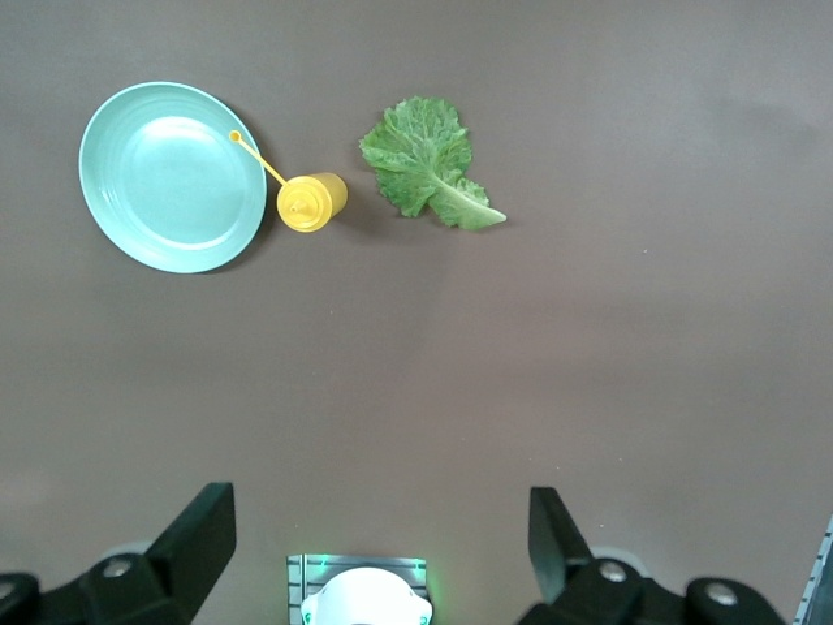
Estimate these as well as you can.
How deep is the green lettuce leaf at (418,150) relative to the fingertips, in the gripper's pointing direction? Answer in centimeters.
40.0 centimeters.
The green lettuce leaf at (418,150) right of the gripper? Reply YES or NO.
YES.
